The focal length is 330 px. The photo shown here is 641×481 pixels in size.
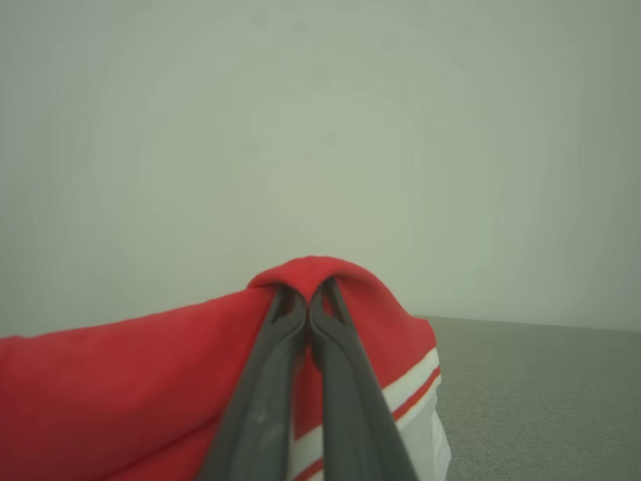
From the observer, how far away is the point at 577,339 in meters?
0.570

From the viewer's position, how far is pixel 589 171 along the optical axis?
596 mm

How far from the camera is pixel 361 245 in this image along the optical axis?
63.4 centimetres

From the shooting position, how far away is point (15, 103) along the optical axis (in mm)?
554

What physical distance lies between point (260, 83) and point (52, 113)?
1.207ft

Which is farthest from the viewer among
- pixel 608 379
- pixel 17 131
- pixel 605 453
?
pixel 17 131

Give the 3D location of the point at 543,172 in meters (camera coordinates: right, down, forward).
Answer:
(0.415, -0.126, 0.597)

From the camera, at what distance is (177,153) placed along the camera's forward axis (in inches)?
23.05

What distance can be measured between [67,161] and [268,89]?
38.8cm

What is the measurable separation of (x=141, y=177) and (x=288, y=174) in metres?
0.267

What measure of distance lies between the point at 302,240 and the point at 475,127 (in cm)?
37.1

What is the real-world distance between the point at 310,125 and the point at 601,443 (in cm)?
59.2

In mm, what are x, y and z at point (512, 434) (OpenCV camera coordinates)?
(210, 212, 328)

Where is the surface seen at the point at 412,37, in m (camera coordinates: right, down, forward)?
(0.149, -0.329, 0.538)

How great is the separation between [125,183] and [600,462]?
786 mm

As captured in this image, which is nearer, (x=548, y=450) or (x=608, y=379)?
(x=548, y=450)

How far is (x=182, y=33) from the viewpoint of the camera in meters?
0.534

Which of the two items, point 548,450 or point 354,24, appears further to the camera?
point 354,24

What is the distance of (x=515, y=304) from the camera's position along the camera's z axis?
0.671m

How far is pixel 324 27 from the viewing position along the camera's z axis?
53.5 cm

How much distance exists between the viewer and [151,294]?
0.658 meters

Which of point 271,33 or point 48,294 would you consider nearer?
point 271,33

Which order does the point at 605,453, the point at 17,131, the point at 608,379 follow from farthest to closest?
1. the point at 17,131
2. the point at 608,379
3. the point at 605,453
